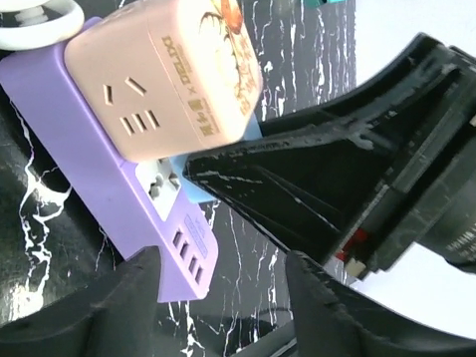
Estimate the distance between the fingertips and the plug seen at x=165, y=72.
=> 7.1 cm
